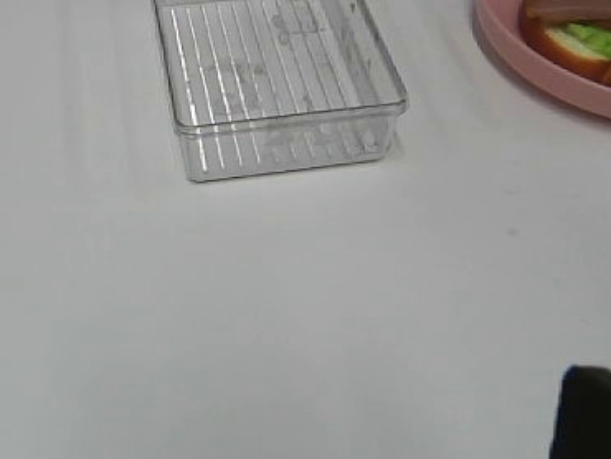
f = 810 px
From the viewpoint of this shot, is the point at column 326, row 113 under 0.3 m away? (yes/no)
no
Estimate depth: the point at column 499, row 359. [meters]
About 0.415 m.
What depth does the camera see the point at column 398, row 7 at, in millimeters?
Around 598 mm.
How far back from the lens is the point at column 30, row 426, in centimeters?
Approximately 37.0 cm.
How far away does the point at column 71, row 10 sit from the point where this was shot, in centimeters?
Estimated at 56.9 cm.
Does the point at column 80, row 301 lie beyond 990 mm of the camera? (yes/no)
no
